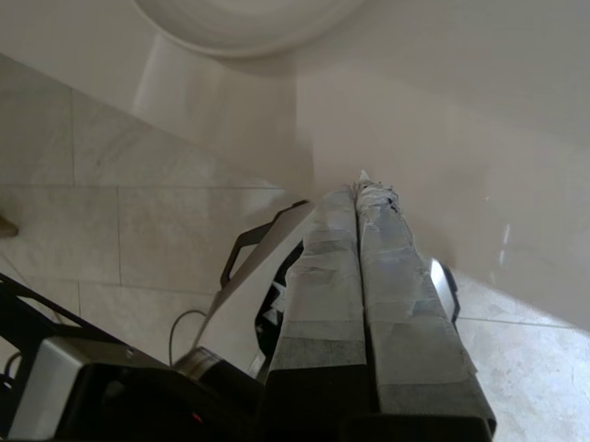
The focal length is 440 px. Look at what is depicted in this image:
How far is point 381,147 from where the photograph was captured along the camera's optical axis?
0.240 m

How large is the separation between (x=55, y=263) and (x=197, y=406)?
4.594ft

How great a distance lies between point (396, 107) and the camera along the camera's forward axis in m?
0.234

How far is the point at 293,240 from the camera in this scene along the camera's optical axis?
99.2 cm

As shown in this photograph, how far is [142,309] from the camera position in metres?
1.482

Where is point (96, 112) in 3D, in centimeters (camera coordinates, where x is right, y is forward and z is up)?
(-66.8, 149.6, 36.7)

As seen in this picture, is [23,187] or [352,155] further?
[23,187]

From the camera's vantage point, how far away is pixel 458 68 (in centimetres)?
22.0

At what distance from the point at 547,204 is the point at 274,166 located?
0.152 meters

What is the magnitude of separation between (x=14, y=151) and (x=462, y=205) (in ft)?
6.003

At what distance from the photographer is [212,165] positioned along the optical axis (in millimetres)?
1348

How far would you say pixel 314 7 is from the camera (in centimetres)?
24.3

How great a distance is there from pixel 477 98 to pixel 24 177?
1.791m

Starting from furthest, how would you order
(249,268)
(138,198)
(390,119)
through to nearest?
(138,198), (249,268), (390,119)

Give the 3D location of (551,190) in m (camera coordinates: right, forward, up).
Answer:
(0.130, 0.211, 0.015)

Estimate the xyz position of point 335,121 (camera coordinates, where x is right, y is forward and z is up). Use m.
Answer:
(0.024, 0.248, 0.057)

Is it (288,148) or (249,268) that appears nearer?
(288,148)

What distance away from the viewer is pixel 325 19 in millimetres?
242

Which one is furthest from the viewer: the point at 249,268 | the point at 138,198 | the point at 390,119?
the point at 138,198

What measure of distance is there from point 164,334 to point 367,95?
4.522ft

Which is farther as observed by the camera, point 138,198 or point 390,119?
point 138,198

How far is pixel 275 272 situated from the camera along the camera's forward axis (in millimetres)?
1014

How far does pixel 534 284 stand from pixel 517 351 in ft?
3.481
